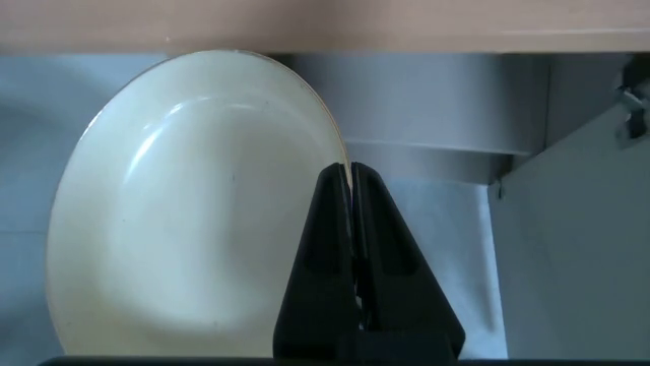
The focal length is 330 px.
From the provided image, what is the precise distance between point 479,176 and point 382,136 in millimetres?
368

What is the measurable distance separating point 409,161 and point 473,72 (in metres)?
0.354

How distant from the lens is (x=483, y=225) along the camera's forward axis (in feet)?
2.919

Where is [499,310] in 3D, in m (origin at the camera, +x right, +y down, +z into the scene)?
(0.448, 0.326, 0.836)

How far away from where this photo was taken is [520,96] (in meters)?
0.514

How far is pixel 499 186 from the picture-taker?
27.88 inches

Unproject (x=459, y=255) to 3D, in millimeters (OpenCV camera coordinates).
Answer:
(367, 198, 890)

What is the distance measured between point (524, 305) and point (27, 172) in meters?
0.972

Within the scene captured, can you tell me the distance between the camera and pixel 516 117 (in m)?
0.515

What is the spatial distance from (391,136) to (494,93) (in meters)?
0.174

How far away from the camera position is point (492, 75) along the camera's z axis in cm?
52.6

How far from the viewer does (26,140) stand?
1.995ft

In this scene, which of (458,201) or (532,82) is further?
(458,201)

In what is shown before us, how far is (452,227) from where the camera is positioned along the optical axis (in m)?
0.910

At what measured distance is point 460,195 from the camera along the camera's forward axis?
92.3 cm

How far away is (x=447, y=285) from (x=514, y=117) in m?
0.525

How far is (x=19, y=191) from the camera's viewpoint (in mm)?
614

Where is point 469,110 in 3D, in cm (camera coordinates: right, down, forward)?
(23.7, -11.7, 53.4)

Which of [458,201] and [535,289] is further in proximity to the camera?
[458,201]

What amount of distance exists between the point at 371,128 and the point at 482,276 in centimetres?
55.2
